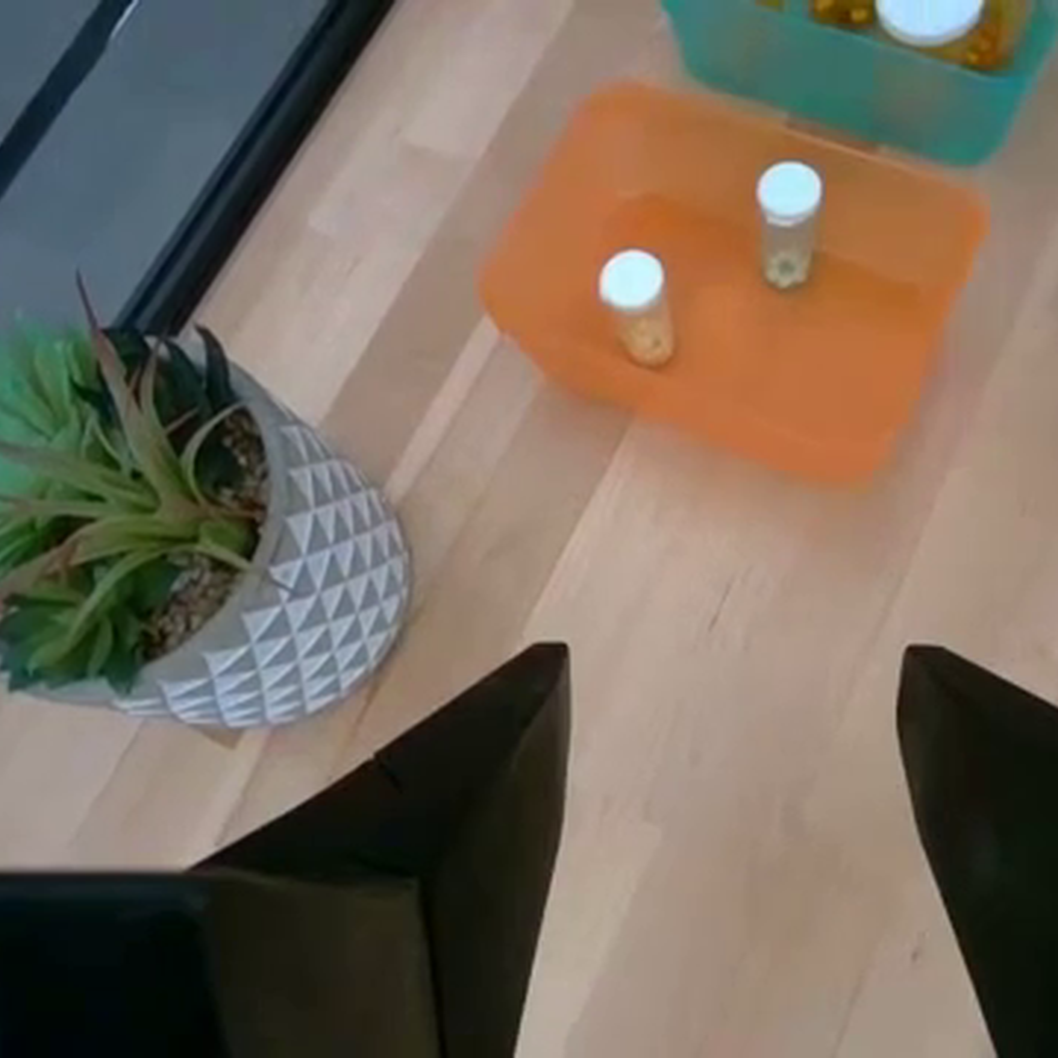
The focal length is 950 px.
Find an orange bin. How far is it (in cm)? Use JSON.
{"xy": [792, 383], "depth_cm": 44.1}
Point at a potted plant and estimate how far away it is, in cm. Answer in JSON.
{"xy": [151, 539], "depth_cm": 29.3}
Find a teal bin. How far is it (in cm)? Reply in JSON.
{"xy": [936, 107], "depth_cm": 43.2}
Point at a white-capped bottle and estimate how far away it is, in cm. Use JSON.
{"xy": [792, 180], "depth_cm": 39.7}
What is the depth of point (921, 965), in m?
0.365
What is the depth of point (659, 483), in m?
0.435
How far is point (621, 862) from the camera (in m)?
0.389
